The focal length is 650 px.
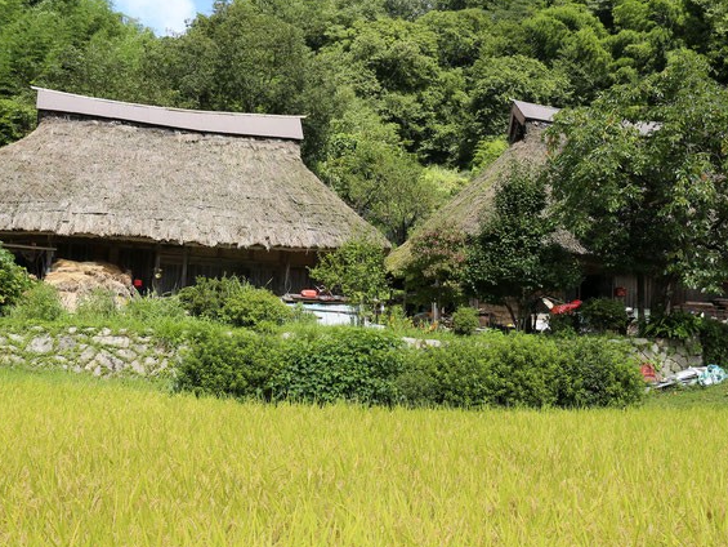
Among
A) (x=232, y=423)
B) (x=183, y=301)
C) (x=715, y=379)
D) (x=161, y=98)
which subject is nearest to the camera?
(x=232, y=423)

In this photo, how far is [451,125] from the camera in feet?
93.1

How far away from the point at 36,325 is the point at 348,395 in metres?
5.80

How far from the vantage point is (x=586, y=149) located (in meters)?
10.3

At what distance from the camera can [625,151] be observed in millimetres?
9741

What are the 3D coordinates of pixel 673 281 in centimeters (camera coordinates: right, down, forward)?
(558, 16, 1103)

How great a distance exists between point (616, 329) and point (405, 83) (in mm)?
21032

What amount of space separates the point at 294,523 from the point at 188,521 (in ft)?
1.10

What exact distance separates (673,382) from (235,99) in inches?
749

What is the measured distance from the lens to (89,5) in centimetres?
2762

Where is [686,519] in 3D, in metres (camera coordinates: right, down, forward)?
(1.17, 0.89, 2.24)

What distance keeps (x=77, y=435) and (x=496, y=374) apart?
415 cm

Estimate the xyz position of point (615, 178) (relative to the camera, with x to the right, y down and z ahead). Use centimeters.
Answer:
(407, -153, 995)

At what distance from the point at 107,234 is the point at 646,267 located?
11.1 metres

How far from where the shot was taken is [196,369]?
7.25 metres

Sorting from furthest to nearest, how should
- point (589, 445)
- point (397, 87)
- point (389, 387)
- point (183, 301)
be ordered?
point (397, 87)
point (183, 301)
point (389, 387)
point (589, 445)

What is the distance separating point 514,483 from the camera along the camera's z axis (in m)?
2.80

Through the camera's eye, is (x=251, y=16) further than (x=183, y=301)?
Yes

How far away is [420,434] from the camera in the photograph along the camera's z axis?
415 centimetres

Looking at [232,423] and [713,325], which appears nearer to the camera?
[232,423]

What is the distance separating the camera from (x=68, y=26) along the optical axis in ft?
86.5

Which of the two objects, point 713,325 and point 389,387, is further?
point 713,325

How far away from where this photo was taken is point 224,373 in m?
7.00
